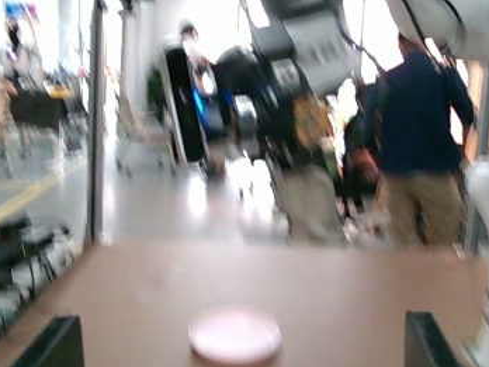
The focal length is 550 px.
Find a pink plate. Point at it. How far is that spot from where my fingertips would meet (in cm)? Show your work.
Where the fingertips would meet: pixel (247, 323), depth ≈ 16.4 cm
Pink plate: pixel (231, 336), depth ≈ 110.6 cm
Ahead = object depth − fingertip depth = 110.6 − 16.4 = 94.2 cm
Right of the fingertips ≈ -9.2 cm
Down from the fingertips ≈ 38.5 cm
Total distance = √(ahead² + right² + down²) = √(94.2² + (-9.2)² + 38.5²) = 102.2 cm
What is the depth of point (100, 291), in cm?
130.3
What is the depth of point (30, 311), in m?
1.19
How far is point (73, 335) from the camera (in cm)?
14.6
